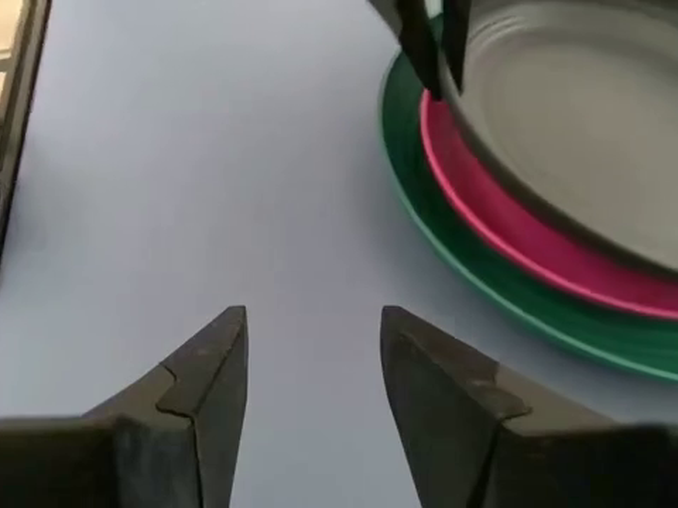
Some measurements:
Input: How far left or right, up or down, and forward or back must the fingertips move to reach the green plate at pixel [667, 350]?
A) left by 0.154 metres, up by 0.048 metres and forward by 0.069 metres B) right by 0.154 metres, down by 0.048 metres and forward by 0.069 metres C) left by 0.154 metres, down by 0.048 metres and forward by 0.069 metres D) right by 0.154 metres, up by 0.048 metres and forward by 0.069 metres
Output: B) right by 0.154 metres, down by 0.048 metres and forward by 0.069 metres
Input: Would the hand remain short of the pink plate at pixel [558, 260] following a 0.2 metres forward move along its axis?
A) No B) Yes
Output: A) No
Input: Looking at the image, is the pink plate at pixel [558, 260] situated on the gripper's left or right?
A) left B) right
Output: B) right
